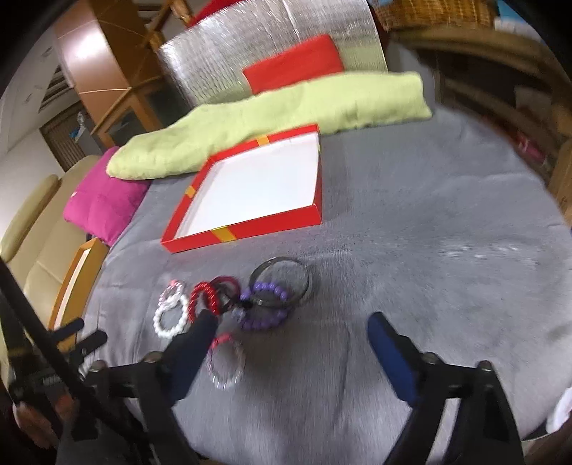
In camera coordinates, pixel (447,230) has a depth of 7.4 inches.
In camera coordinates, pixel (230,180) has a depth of 15.8 inches.
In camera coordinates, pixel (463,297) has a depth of 5.6 inches.
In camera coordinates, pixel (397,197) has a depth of 9.5 inches.
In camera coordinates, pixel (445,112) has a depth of 12.9 inches.
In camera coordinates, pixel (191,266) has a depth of 11.5 inches.
